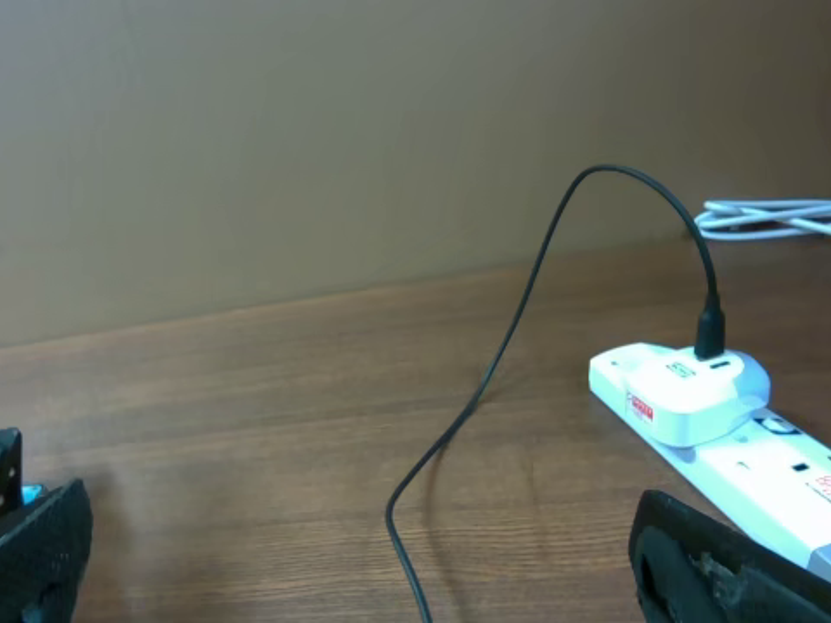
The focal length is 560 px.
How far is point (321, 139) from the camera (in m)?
0.568
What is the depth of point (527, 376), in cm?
42.2
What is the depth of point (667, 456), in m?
0.321
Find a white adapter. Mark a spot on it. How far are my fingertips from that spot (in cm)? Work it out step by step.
Where the fingertips would meet: pixel (360, 516), depth: about 9.5 cm
White adapter: pixel (691, 398), depth: about 29.0 cm
Forward = object depth - fingertip depth = 29.0 - 9.5 = 19.5 cm
Right of the fingertips: about 17.2 cm
Down from the fingertips: about 1.1 cm
Distance = sqrt(forward^2 + right^2 + down^2) = sqrt(19.5^2 + 17.2^2 + 1.1^2) = 26.0 cm
